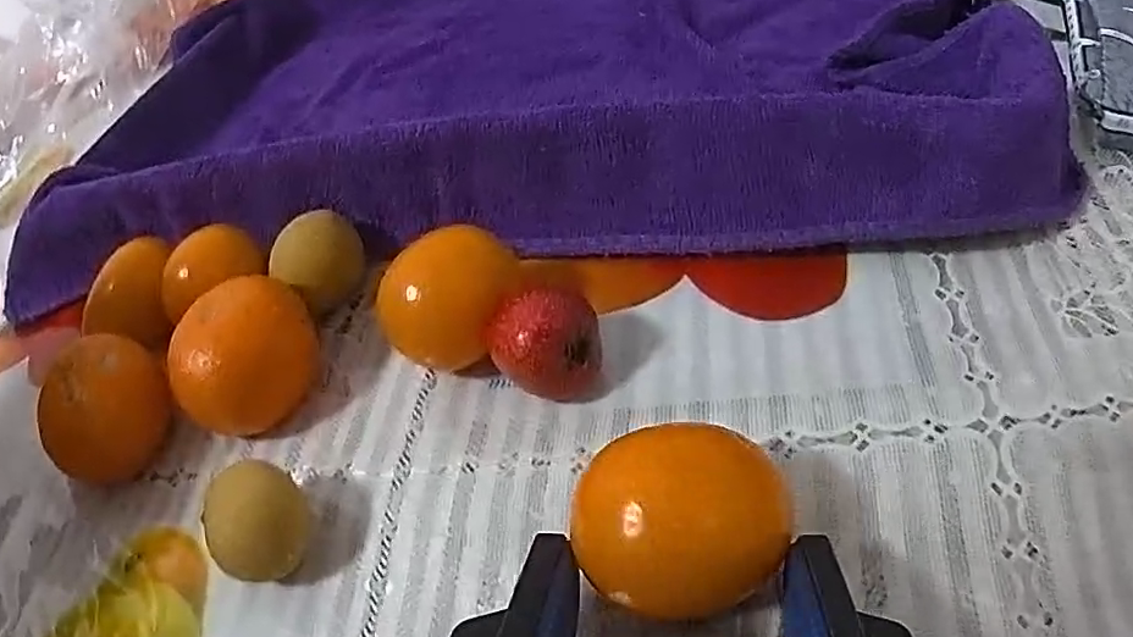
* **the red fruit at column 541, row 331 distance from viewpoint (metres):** 0.148
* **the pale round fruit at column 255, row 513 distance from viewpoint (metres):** 0.128
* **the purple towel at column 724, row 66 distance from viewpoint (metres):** 0.223
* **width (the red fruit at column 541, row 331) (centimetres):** 2.3
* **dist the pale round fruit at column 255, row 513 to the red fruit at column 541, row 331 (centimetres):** 6.8
